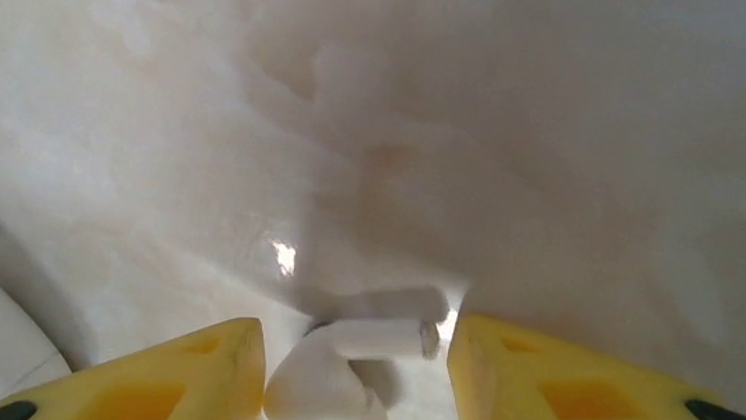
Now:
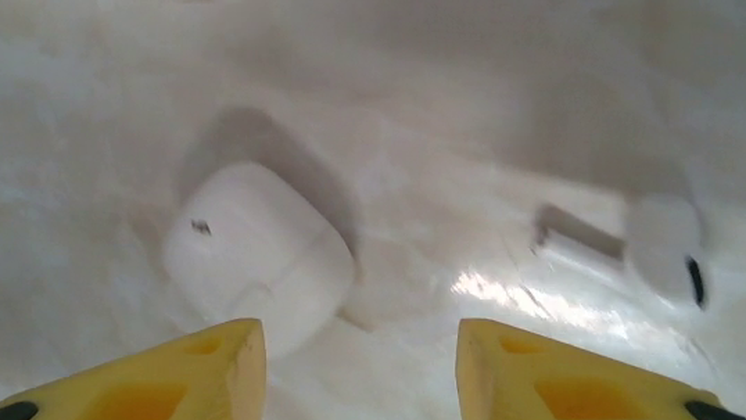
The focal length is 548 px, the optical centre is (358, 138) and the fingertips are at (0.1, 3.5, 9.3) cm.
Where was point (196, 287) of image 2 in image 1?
out of view
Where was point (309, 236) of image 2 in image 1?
[28, 366]
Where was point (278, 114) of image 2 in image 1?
[11, 222]
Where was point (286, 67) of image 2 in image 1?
[18, 177]
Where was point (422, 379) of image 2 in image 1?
out of view
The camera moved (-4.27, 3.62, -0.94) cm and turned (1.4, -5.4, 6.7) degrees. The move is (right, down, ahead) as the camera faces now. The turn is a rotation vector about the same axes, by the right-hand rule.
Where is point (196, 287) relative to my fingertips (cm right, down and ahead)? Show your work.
Same point in image 1: out of view, so can't triangulate
Depth by eye: about 13.5 cm
Right of the camera = (x - centre x) * depth / focal length = (196 - 358) * 13.5 / 548 = -4.0 cm
Down from the camera = (y - centre y) * depth / focal length = (287 - 138) * 13.5 / 548 = 3.7 cm
From the fingertips = (right, down, depth) - fingertips = (-4.0, 3.7, 13.5) - (0.1, 3.5, 9.3) = (-4.1, 0.2, 4.2) cm
Is that point where the fingertips would close? no
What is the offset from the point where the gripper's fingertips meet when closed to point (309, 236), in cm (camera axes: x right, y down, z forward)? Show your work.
Same point in image 1: (28, 366)
Lens distortion: small
Without the rotation = (28, 366) rotated by (-1.4, 5.4, -6.7) degrees = (119, 403)
Shift in x = 119 - 309 = -190 px
Pixels from centre = 119 - 358 = -239 px
Depth = (focal length * move right - pixels from centre * move ahead) / shift = (548 * (-4.27) - (-239) * (-0.94)) / (-190) = (-2339.96 - 224.66) / (-190) = -2564.62 / (-190) = 13.5 cm
Right of the camera = (x - centre x) * depth / focal length = (309 - 358) * 13.5 / 548 = -1.2 cm
Down from the camera = (y - centre y) * depth / focal length = (236 - 138) * 13.5 / 548 = 2.4 cm
From the fingertips = (right, down, depth) - fingertips = (-1.2, 2.4, 13.5) - (0.1, 3.5, 9.3) = (-1.3, -1.1, 4.2) cm
Is that point where the fingertips would close? no
